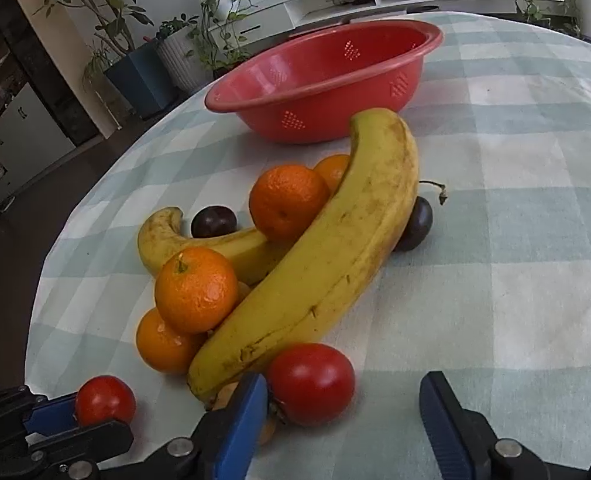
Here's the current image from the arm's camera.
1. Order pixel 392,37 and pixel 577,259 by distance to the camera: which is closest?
pixel 577,259
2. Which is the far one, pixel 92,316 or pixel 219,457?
pixel 92,316
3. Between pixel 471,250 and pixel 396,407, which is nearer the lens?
pixel 396,407
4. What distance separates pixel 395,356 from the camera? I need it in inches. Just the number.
5.3
